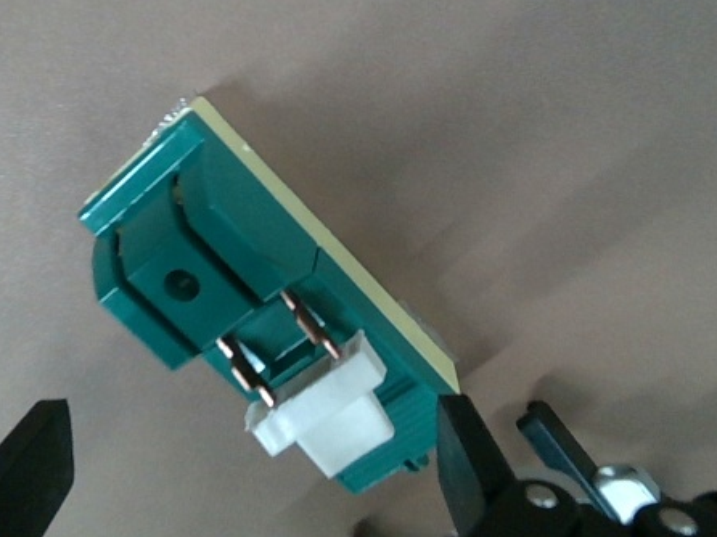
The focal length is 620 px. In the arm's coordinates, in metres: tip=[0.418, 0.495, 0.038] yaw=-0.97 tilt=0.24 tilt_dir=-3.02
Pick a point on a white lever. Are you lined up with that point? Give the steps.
White lever: pixel (325, 420)
Going straight down, the gripper lands at: (255, 407)
Gap right in the image ≈ 0.019 m
Gap up in the image ≈ -0.001 m
Image right, in the arm's axes = (cos(yaw), sin(yaw)) = (cos(-0.97), sin(-0.97)) = (0.565, -0.825)
Image up, in the arm's axes = (-sin(yaw), cos(yaw)) = (0.825, 0.565)
Move = gap right * image right + gap up * image up = 0.019 * (0.565, -0.825) + (-0.001) * (0.825, 0.565) = (0.010, -0.016) m
New position = tip + move = (0.418, 0.495) + (0.010, -0.016) = (0.428, 0.479) m
Distance to move = sqrt(0.010^2 + (-0.016)^2) = 0.019 m
Lined up (within 0.02 m)? 0.019 < 0.02, so yes
